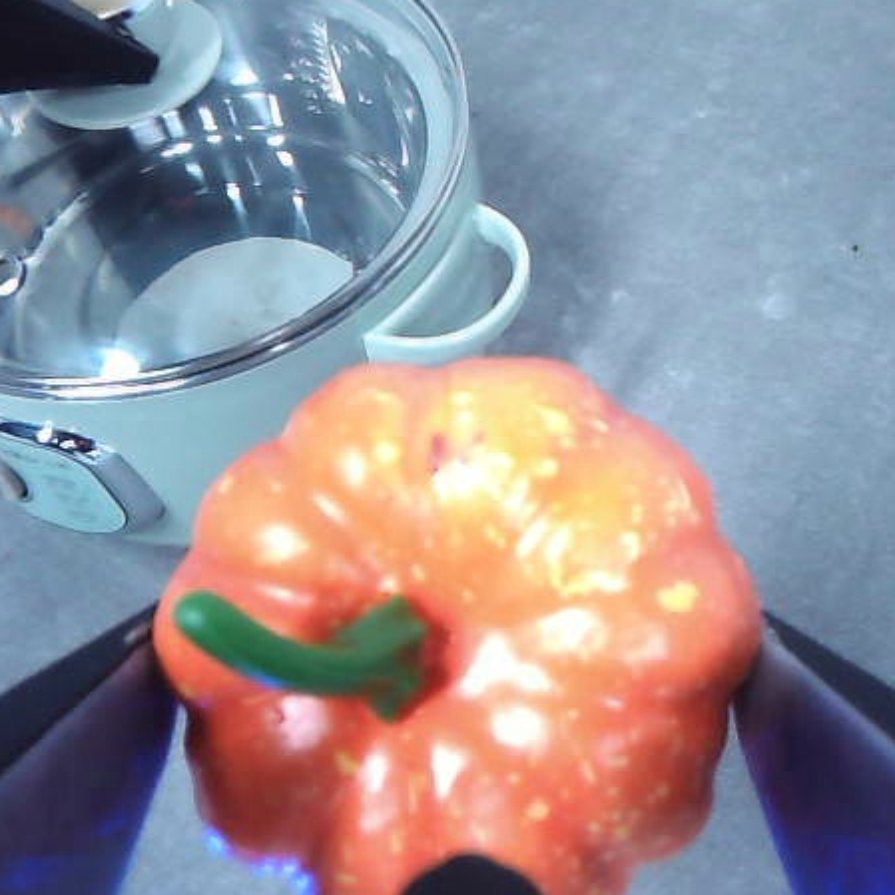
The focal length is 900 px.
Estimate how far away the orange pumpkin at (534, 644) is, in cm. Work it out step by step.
Actual size ≈ 6.6 cm
Edge pixels: (156, 644), (756, 644)
Size in pixels = 756 - 156 = 600 px
Depth = focal length × actual size / size in pixels = 900 × 6.6 / 600 = 9.9 cm
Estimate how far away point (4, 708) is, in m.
0.082
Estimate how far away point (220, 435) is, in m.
0.309
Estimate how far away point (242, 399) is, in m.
0.299
